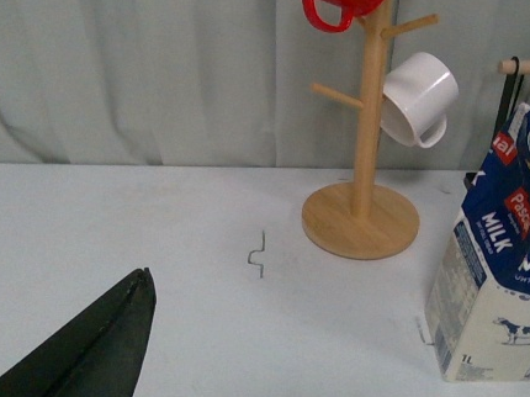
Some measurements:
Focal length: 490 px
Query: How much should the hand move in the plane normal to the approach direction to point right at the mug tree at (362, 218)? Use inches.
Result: right 2.2 inches; down 9.1 inches
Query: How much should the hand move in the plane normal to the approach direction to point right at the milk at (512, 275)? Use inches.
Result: right 4.6 inches; down 5.1 inches
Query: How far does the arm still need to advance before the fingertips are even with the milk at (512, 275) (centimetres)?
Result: about 14.3 centimetres
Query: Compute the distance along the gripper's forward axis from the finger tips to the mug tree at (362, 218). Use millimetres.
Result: about 343 millimetres
